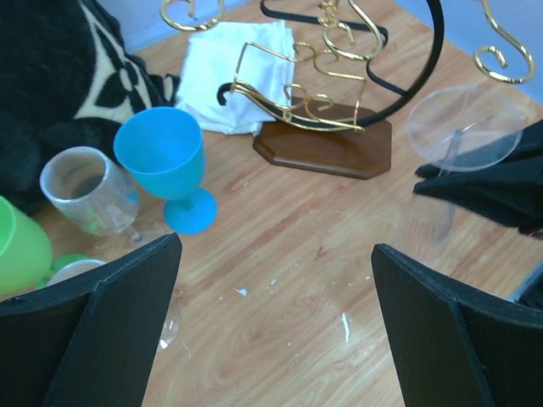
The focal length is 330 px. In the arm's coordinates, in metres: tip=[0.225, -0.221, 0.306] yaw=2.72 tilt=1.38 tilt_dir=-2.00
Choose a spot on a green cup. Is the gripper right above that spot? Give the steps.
Green cup: pixel (25, 245)
Where the gripper would land: (269, 336)
Gap right in the image ~ -0.221 m
Gap up in the image ~ 0.050 m
Image right, in the arm's axes = (cos(yaw), sin(yaw)) = (cos(2.72), sin(2.72)) = (-0.912, 0.409)
Image up, in the arm's axes = (-sin(yaw), cos(yaw)) = (-0.409, -0.912)
Move = gap right * image right + gap up * image up = -0.221 * (-0.912, 0.409) + 0.050 * (-0.409, -0.912) = (0.181, -0.136) m
Goal = tip + move = (0.225, -0.221) + (0.181, -0.136) = (0.406, -0.357) m
Distance to move = sqrt(0.181**2 + (-0.136)**2) = 0.226 m
Lined up (within 0.02 m)? 0.226 >= 0.02, so no
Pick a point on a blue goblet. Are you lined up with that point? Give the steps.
Blue goblet: pixel (159, 144)
Where the gripper would land: (269, 336)
Gap right in the image ~ -0.131 m
Gap up in the image ~ 0.183 m
Image right, in the arm's axes = (cos(yaw), sin(yaw)) = (cos(2.72), sin(2.72)) = (-0.912, 0.409)
Image up, in the arm's axes = (-sin(yaw), cos(yaw)) = (-0.409, -0.912)
Move = gap right * image right + gap up * image up = -0.131 * (-0.912, 0.409) + 0.183 * (-0.409, -0.912) = (0.045, -0.220) m
Goal = tip + move = (0.225, -0.221) + (0.045, -0.220) = (0.270, -0.441) m
Distance to move = sqrt(0.045**2 + (-0.220)**2) = 0.225 m
Lined up (within 0.02 m)? 0.225 >= 0.02, so no
